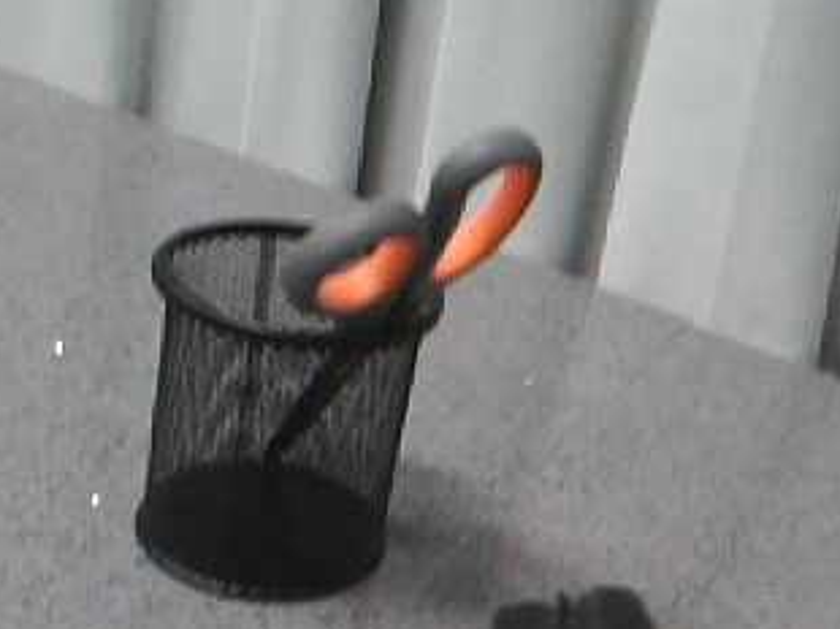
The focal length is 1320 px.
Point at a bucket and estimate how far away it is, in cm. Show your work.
Pixel: (280, 413)
Edges: (154, 403), (403, 419)
Span in pixels = sqrt((403 - 154)^2 + (419 - 403)^2) = 250 px
Real span: about 7.5 cm
Depth = focal length * real span / span in pixels = 1320 * 7.5 / 250 = 39.6 cm
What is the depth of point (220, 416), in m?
0.39
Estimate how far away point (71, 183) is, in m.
0.69
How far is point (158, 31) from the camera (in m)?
0.82
